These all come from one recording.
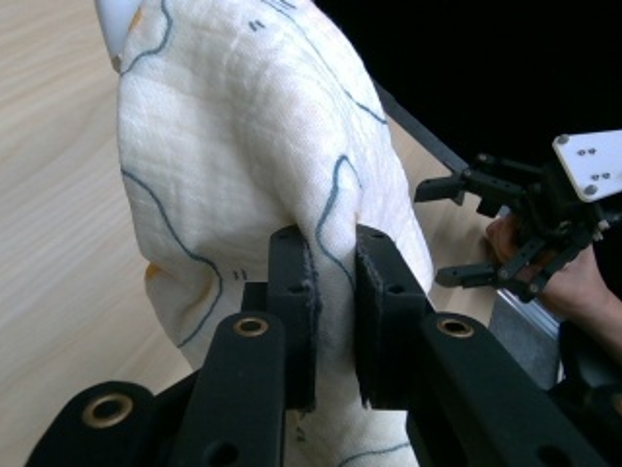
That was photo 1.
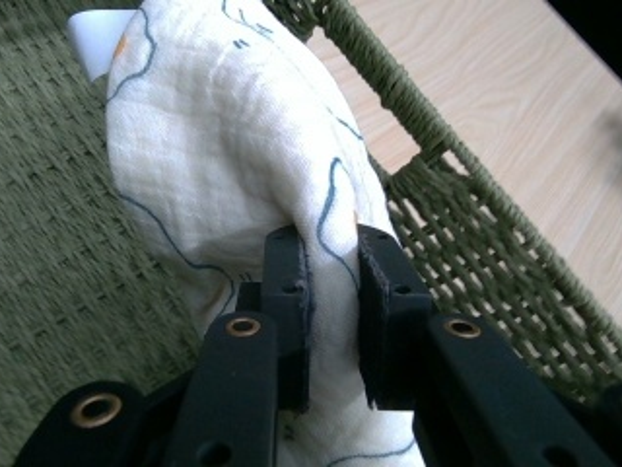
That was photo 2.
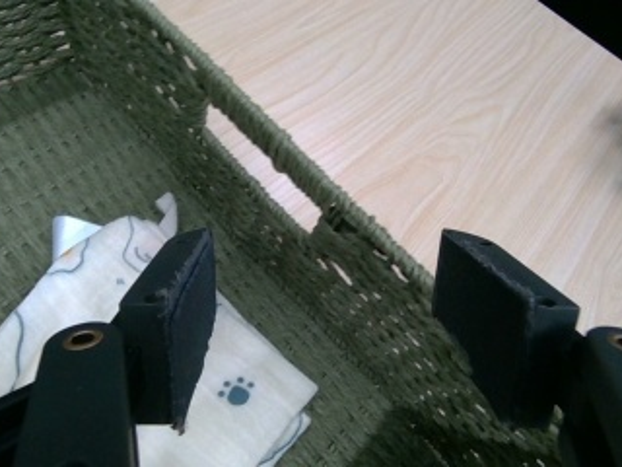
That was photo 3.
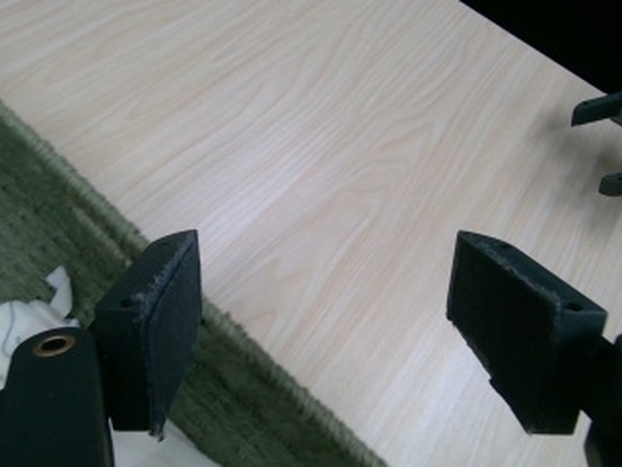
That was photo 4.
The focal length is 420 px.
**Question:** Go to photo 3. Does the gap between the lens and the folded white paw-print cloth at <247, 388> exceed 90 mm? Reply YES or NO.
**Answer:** YES

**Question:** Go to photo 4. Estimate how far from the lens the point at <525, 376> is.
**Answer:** Maybe 77 mm.

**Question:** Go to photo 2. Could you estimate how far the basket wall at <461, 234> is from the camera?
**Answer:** The basket wall at <461, 234> sits about 205 mm away.

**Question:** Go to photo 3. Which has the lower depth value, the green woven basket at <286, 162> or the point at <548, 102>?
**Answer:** That would be the green woven basket at <286, 162>.

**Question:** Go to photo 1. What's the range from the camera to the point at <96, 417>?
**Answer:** The depth is 55 mm.

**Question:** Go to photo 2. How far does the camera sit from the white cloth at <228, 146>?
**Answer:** It's roughly 107 mm from the lens.

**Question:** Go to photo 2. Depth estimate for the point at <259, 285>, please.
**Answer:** It's about 92 mm away.

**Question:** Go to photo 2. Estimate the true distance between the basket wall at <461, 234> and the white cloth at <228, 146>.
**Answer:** They're about 137 mm apart.

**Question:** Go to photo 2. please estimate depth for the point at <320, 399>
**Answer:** Approximately 94 mm.

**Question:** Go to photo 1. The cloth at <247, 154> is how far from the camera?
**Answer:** Depth: 105 mm.

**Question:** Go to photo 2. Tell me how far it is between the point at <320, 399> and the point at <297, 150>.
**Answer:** That's roughly 56 mm.

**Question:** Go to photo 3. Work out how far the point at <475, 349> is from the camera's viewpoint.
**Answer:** 88 mm.

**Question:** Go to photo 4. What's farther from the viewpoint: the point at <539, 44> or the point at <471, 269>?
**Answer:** The point at <539, 44> is more distant.

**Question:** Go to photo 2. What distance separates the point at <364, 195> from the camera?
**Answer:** I'd estimate 120 mm.

